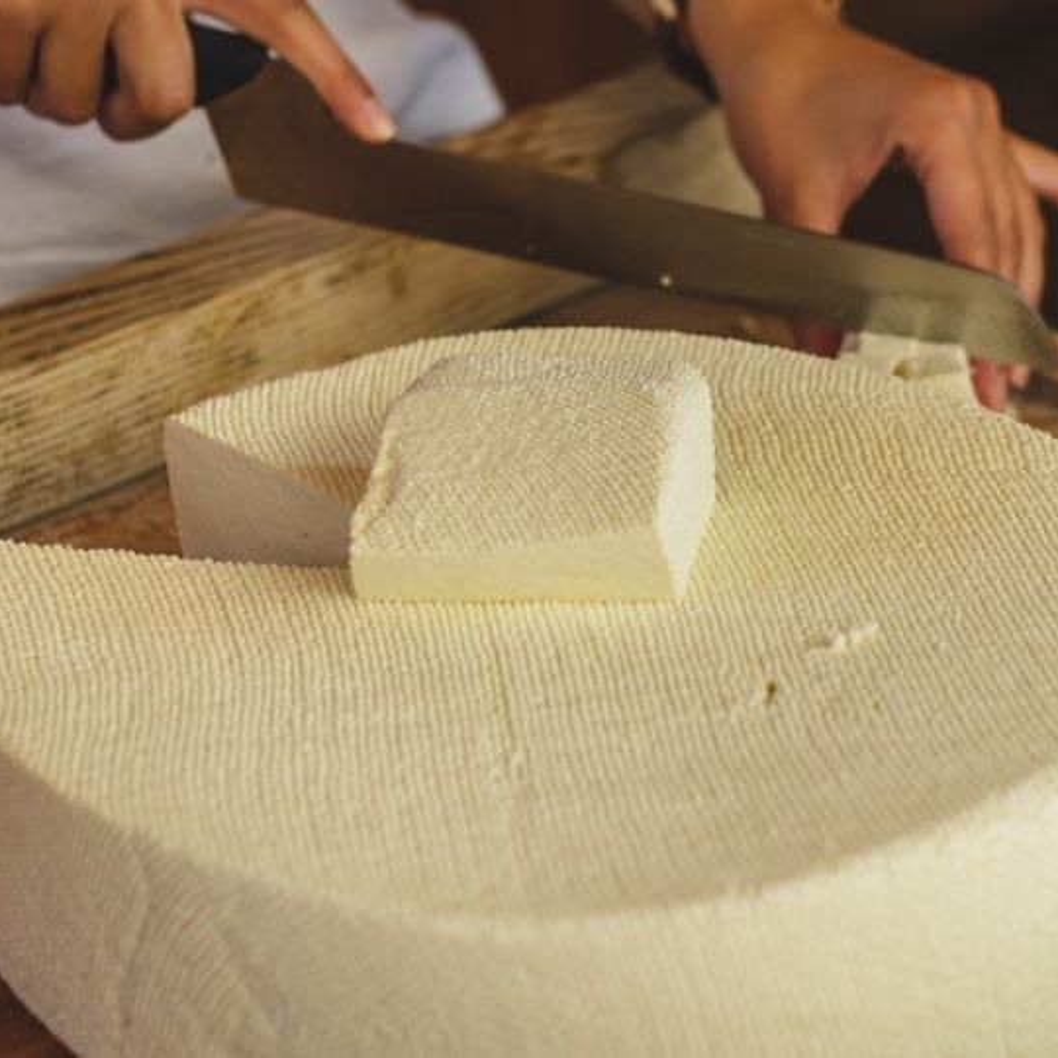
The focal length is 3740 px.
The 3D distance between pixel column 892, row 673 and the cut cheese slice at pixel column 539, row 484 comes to 0.14 m.
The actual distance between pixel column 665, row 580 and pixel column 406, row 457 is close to 0.10 m.
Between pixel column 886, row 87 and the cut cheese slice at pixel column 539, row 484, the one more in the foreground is the cut cheese slice at pixel column 539, row 484.
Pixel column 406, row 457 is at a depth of 1.29 m.
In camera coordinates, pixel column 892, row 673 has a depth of 1.23 m.
